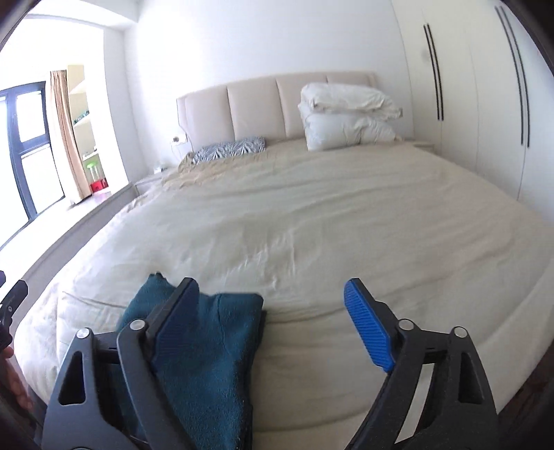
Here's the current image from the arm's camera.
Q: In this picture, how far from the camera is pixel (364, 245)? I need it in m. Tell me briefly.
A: Relative to the camera, pixel (364, 245) sits at a depth of 0.428 m.
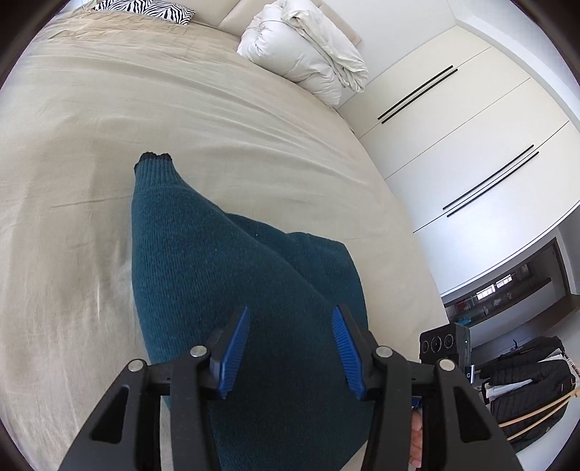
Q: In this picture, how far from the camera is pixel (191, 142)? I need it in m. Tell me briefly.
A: Relative to the camera, pixel (191, 142) sits at a depth of 0.246 m.
